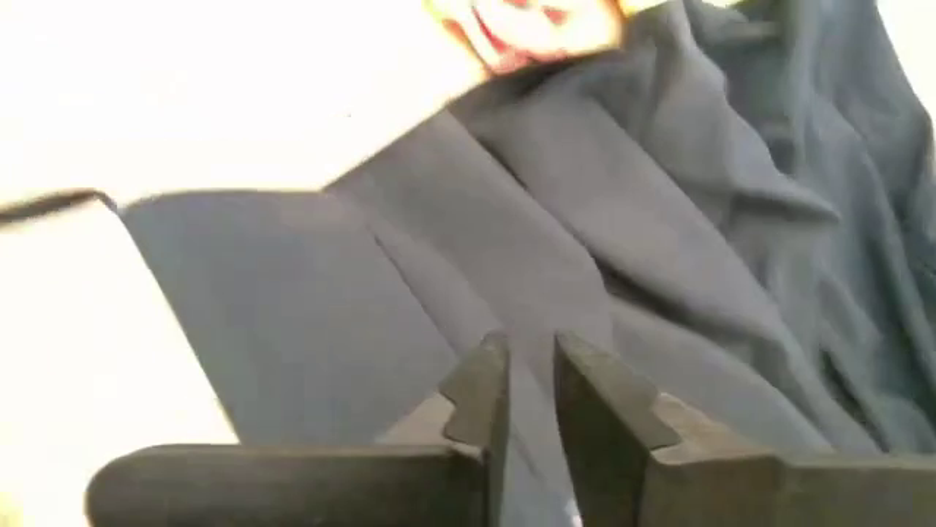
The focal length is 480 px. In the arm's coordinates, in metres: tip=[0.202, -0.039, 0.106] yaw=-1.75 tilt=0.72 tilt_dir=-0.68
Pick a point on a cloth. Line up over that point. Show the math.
Cloth: at (661, 198)
Where the gripper would land: (409, 373)
Offset right in the image ≈ 0.128 m
Offset up in the image ≈ 0.090 m
Image right, in the arm's axes = (cos(yaw), sin(yaw)) = (cos(-1.75), sin(-1.75)) = (-0.178, -0.984)
Image up, in the arm's axes = (-sin(yaw), cos(yaw)) = (0.984, -0.178)
Move = offset right × image right + offset up × image up = 0.128 × (-0.178, -0.984) + 0.090 × (0.984, -0.178) = (0.066, -0.142) m
New position = tip + move = (0.202, -0.039) + (0.066, -0.142) = (0.268, -0.181) m
Length of the move = √(0.066² + (-0.142)²) = 0.157 m
Lined up already (within 0.02 m)? 0.157 ≥ 0.02, so no
